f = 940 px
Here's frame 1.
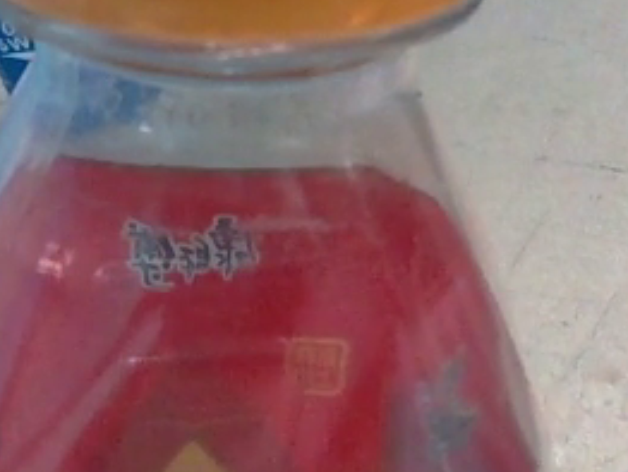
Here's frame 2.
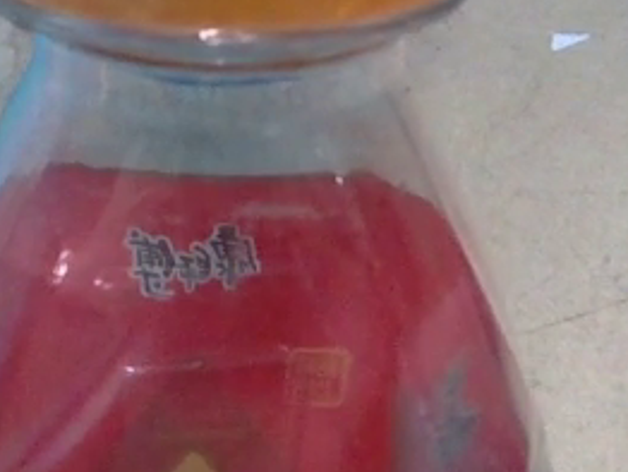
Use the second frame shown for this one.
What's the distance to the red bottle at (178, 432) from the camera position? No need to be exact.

approximately 56 mm

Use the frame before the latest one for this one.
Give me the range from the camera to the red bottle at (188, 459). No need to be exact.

approximately 56 mm

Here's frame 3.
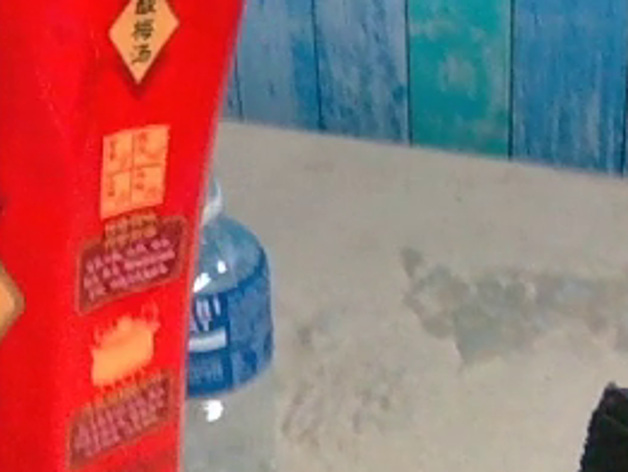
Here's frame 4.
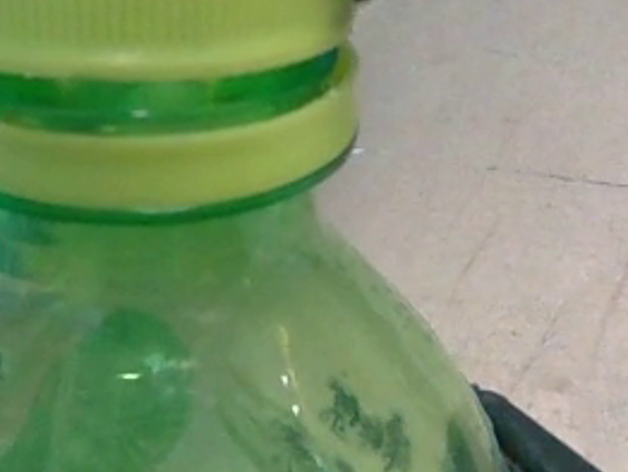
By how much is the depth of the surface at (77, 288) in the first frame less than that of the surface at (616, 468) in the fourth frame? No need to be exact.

195 mm

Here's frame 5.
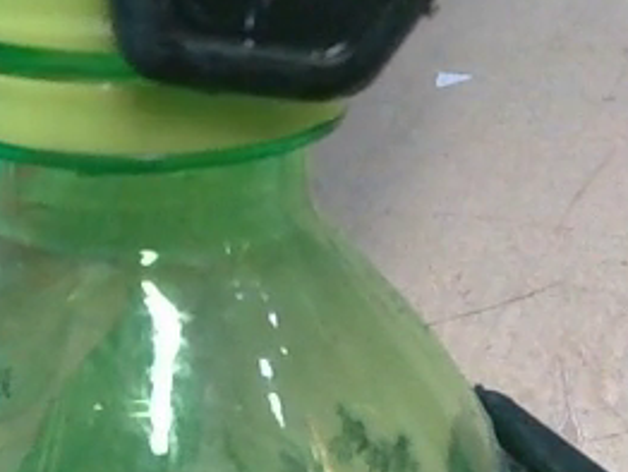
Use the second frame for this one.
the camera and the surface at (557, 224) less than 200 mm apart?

no

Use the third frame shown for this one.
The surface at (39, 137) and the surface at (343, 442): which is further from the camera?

the surface at (343, 442)

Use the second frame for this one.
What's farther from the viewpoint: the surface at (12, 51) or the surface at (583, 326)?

the surface at (12, 51)

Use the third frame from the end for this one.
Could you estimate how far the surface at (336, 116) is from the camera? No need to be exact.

approximately 822 mm

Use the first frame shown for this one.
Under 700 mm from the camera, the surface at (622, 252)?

yes

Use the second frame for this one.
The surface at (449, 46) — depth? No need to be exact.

approximately 382 mm

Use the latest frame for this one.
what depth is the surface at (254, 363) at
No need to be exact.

approximately 68 mm

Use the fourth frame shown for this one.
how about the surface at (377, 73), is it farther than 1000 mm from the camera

no

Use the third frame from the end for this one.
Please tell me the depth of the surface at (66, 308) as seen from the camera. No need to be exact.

approximately 175 mm

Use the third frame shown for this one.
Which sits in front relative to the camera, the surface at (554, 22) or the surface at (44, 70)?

the surface at (44, 70)

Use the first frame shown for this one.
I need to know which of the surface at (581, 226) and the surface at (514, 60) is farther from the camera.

the surface at (514, 60)

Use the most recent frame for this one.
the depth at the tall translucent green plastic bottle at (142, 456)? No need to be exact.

approximately 64 mm

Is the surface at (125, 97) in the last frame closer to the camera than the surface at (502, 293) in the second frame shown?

yes

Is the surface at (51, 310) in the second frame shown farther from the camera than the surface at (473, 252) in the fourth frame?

no

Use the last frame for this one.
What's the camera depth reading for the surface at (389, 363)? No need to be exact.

approximately 76 mm

